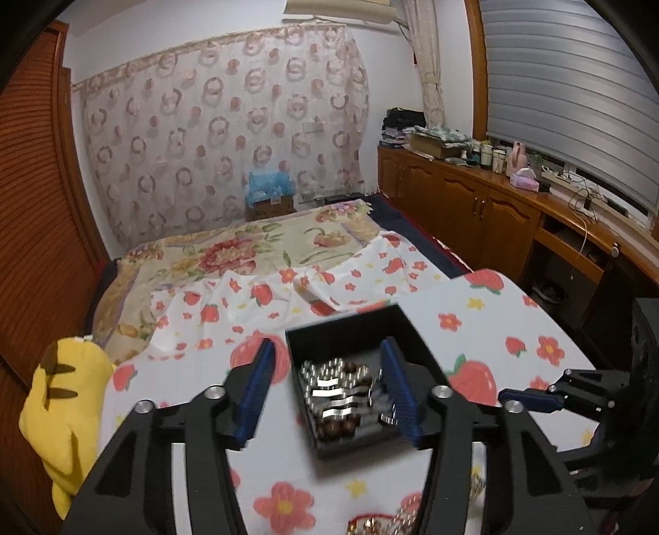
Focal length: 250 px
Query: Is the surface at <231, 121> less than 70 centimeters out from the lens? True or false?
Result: false
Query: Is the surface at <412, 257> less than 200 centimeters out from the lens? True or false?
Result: true
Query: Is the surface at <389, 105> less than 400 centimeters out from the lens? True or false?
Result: true
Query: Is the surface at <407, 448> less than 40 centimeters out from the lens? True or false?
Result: true
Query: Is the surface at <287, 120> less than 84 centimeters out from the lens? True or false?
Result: false
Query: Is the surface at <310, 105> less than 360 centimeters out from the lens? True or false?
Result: true
